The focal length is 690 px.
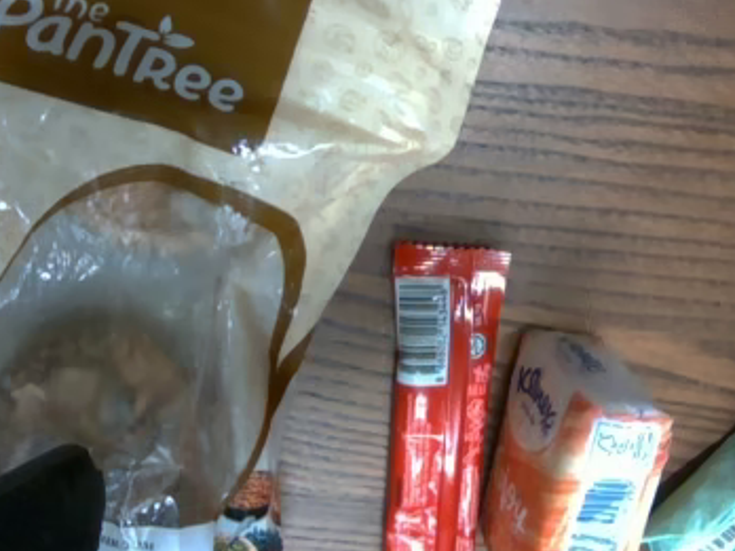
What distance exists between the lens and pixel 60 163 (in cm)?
15.9

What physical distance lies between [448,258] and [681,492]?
123 mm

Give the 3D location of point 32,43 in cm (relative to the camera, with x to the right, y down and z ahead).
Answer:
(-7.0, -4.9, 15.0)

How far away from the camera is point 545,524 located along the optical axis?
0.582 feet

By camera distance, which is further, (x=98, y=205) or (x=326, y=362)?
(x=326, y=362)

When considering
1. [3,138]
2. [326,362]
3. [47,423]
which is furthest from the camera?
[326,362]

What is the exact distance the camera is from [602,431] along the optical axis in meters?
0.17

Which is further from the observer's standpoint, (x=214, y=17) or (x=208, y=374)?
(x=208, y=374)

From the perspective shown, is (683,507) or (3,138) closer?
(3,138)

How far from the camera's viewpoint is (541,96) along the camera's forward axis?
191mm

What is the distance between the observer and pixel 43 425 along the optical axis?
0.18 metres

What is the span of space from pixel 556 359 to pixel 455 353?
1.15 inches

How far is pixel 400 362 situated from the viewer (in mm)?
202

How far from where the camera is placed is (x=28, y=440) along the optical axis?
0.18 metres

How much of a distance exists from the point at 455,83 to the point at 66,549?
12.8 centimetres

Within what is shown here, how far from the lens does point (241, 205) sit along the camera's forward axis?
0.16m

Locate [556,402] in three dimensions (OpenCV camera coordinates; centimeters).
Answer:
(5.0, 3.4, 17.9)

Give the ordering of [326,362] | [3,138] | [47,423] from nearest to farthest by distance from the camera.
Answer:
[3,138], [47,423], [326,362]

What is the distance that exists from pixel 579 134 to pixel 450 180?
0.04m

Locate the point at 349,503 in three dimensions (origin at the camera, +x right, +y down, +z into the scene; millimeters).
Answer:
(-5, 72, 224)

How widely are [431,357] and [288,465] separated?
0.06 meters

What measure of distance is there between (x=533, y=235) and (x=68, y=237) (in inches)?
4.91

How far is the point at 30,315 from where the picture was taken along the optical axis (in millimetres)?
178
